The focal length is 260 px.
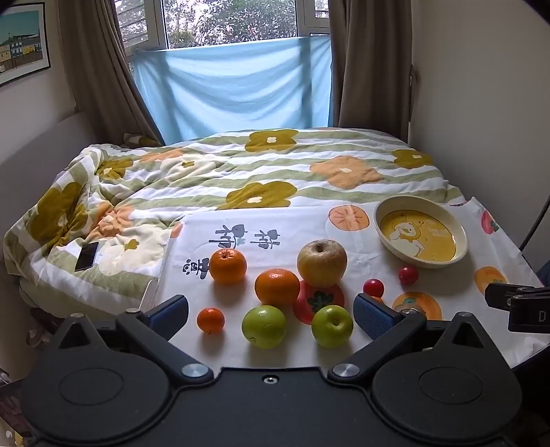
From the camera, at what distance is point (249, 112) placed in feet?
5.117

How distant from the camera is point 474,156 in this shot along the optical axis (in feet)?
2.828

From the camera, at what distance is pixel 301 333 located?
0.325 metres

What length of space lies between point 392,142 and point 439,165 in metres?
0.306

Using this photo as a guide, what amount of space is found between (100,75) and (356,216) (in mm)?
1758

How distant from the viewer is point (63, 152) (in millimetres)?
1023

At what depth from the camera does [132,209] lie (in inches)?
36.76

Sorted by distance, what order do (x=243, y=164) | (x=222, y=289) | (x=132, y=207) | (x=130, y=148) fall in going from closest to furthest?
(x=222, y=289)
(x=132, y=207)
(x=243, y=164)
(x=130, y=148)

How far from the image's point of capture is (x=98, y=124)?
1347mm

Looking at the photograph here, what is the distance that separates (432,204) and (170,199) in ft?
2.938

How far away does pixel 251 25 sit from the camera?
3.889ft

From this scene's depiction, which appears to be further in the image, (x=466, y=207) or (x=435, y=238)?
(x=466, y=207)

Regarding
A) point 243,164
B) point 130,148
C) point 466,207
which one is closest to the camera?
point 466,207

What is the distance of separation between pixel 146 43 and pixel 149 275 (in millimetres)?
1542

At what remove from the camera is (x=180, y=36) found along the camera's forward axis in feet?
3.905

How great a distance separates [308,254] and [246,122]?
4.920ft

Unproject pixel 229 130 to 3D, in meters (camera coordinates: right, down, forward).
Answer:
(-0.277, -0.740, 1.623)

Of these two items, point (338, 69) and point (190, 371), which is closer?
point (190, 371)

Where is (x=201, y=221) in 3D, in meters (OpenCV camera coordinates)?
(-0.142, -0.036, 0.519)

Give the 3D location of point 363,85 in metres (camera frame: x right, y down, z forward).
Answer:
(0.564, -0.938, 1.283)

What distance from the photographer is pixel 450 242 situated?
0.412 metres

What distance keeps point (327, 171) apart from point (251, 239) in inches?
25.80

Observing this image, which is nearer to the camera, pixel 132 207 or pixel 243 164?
pixel 132 207
